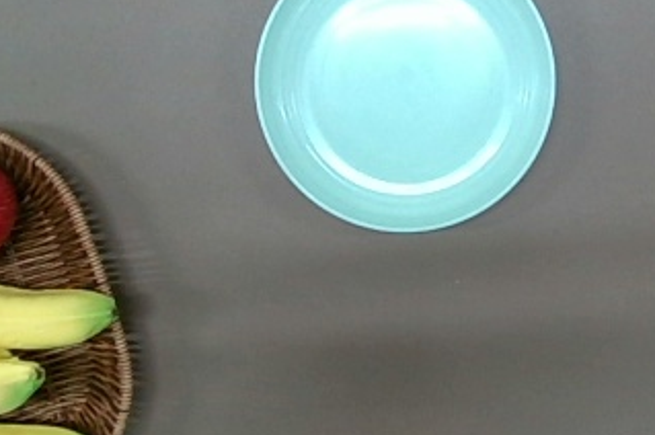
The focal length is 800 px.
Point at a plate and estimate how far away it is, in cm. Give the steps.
Pixel: (405, 54)
Edges: (255, 82), (553, 82)
Size in pixels = 553 − 255 = 298 px
Physical size ≈ 19.8 cm
Depth = focal length × physical size / size in pixels = 800 × 19.8 / 298 = 53.2 cm
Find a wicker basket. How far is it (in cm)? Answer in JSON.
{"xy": [85, 392], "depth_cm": 56.4}
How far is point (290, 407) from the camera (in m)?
0.572
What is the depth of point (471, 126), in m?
0.542
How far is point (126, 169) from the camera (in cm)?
55.7
